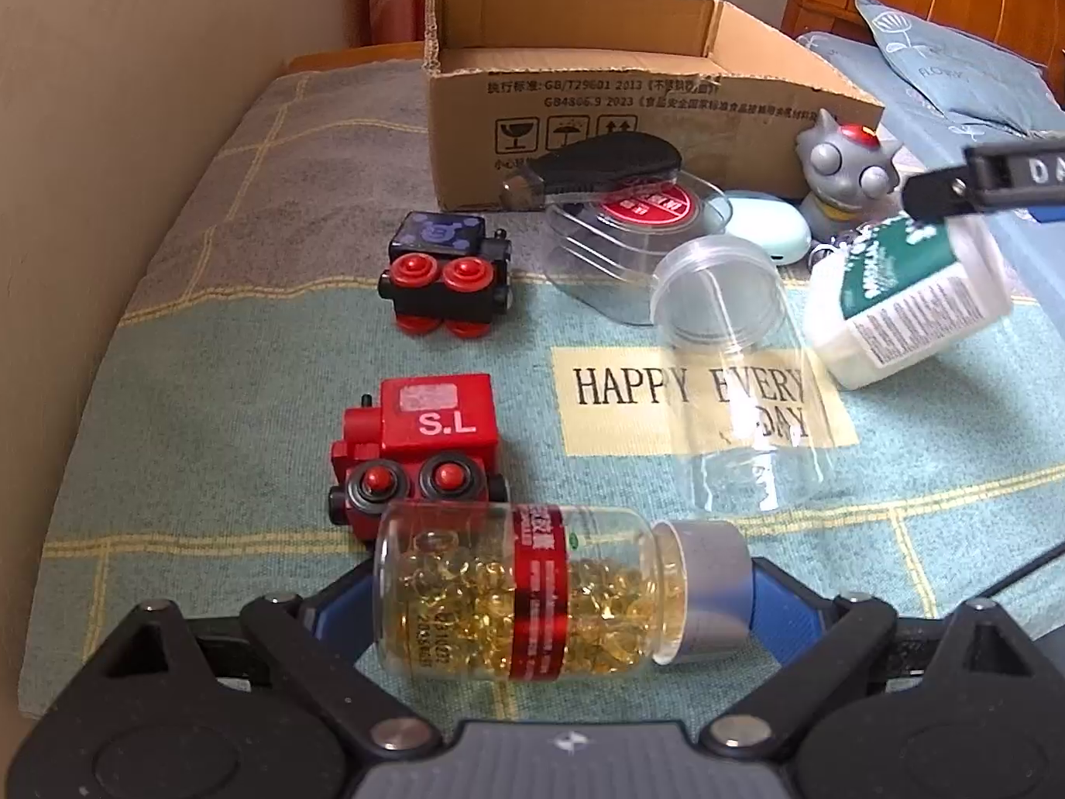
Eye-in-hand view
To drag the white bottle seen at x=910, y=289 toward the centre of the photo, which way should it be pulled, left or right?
left
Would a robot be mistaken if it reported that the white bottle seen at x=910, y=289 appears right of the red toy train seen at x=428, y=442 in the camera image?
no
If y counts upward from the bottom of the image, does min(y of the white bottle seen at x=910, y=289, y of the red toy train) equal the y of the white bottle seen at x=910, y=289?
no
